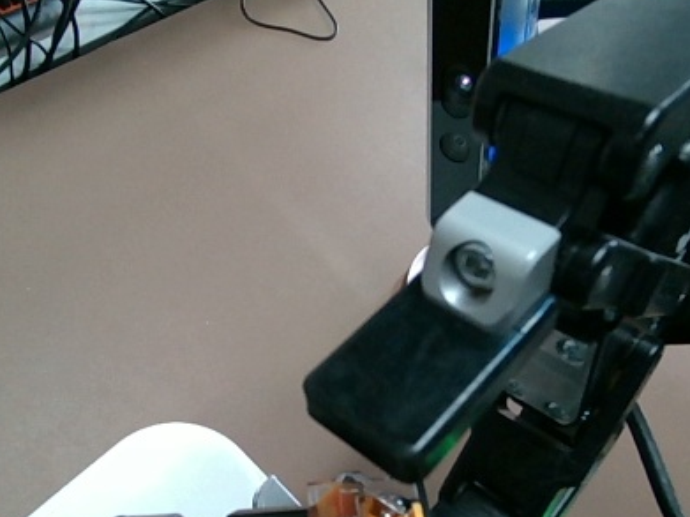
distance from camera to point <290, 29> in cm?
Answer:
92.0 cm
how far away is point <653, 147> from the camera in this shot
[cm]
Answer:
13.9 cm
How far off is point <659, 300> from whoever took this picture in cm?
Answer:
16.0 cm
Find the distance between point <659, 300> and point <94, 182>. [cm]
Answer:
63.3 cm
